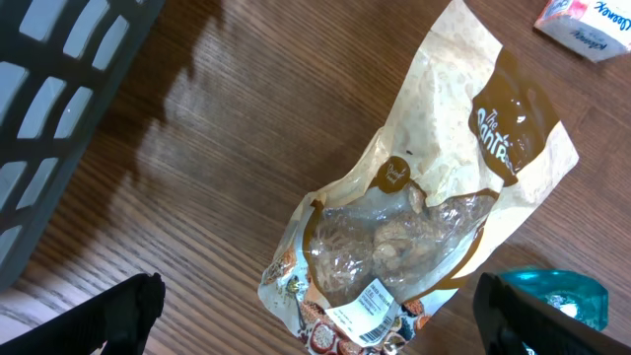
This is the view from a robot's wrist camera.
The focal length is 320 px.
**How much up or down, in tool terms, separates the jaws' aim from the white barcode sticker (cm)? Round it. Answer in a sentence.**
From the hand camera's perspective, the white barcode sticker is offset from the gripper centerline by 9 cm down.

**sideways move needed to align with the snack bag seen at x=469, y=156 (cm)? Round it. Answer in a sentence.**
Measured left/right from the fingertips, the snack bag seen at x=469, y=156 sits 8 cm to the right.

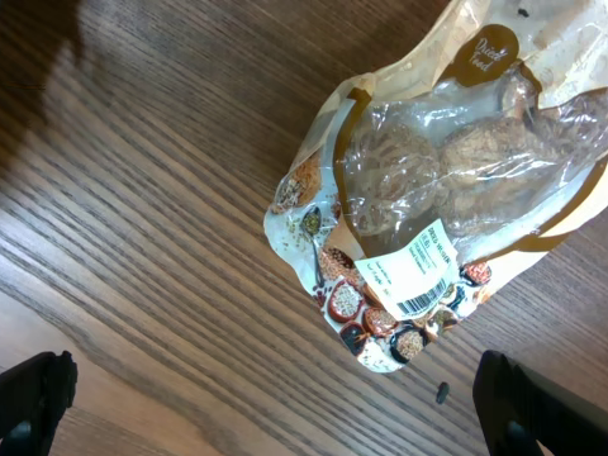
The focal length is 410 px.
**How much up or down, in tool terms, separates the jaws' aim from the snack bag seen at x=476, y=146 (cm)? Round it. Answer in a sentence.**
From the hand camera's perspective, the snack bag is offset from the gripper centerline by 3 cm up.

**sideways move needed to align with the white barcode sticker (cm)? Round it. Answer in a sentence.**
Measured left/right from the fingertips, the white barcode sticker sits 6 cm to the right.

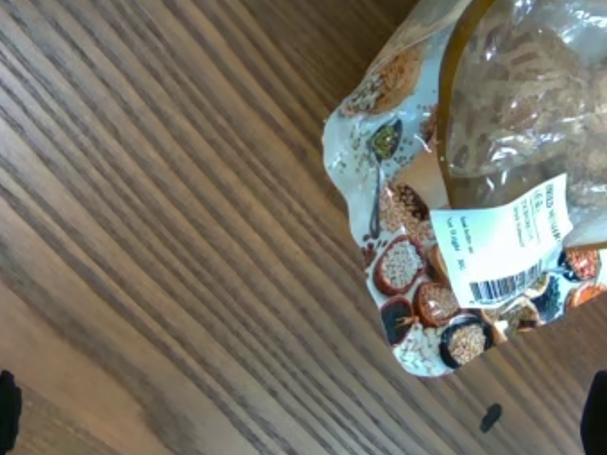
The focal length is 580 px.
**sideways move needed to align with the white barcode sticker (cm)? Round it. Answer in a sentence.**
Measured left/right from the fingertips, the white barcode sticker sits 6 cm to the right.

